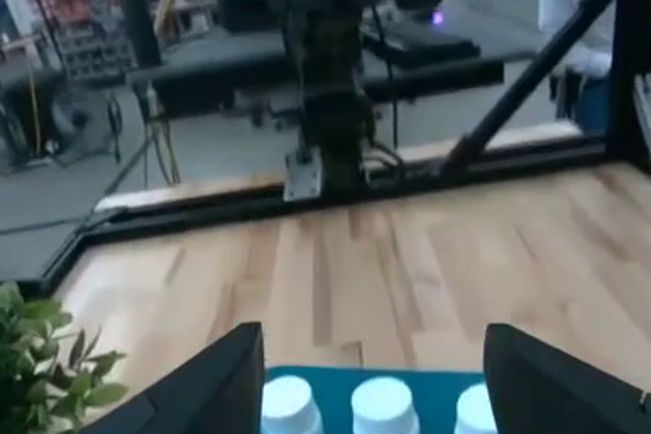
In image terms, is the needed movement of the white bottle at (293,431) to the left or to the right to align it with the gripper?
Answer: Right.
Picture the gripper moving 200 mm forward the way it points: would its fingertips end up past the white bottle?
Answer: Yes.
